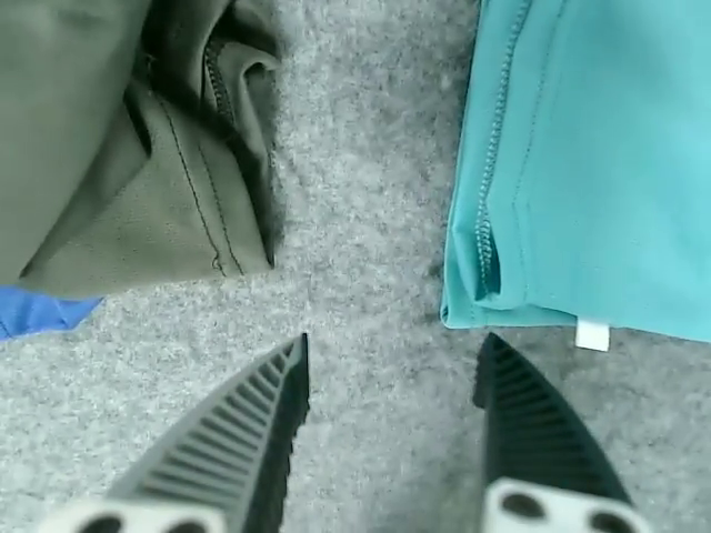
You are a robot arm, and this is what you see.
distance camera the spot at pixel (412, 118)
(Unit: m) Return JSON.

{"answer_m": 0.169}

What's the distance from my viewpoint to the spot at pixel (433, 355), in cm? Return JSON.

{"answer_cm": 21.2}

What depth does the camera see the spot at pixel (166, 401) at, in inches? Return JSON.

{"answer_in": 8.2}

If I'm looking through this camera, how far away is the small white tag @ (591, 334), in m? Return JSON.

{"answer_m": 0.206}

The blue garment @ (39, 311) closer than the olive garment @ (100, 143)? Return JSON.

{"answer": false}

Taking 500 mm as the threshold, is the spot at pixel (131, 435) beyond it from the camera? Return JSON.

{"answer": false}

